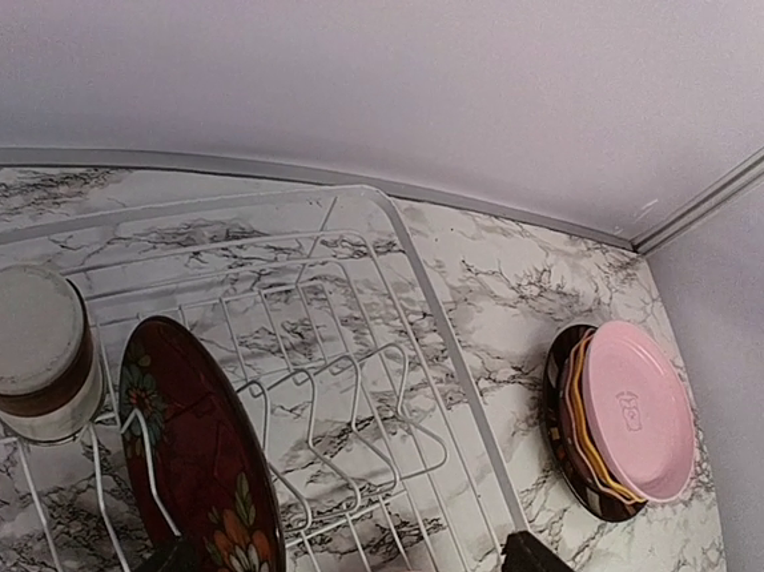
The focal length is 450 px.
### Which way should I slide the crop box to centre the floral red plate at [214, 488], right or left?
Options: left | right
left

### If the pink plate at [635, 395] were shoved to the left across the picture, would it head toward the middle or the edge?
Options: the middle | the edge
the middle

